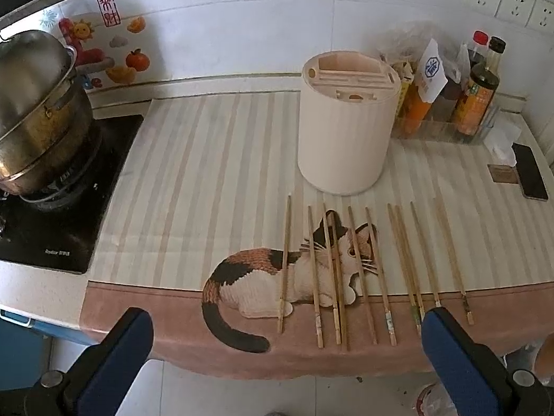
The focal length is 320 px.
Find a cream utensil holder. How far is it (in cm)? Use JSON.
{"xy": [350, 92], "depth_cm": 40.2}
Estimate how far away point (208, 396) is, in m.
1.021
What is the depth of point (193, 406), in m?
0.996
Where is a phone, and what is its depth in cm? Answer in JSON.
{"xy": [532, 183], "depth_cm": 54.7}
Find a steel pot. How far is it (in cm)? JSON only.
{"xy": [20, 114], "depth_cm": 35.7}
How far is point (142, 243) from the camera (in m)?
0.508
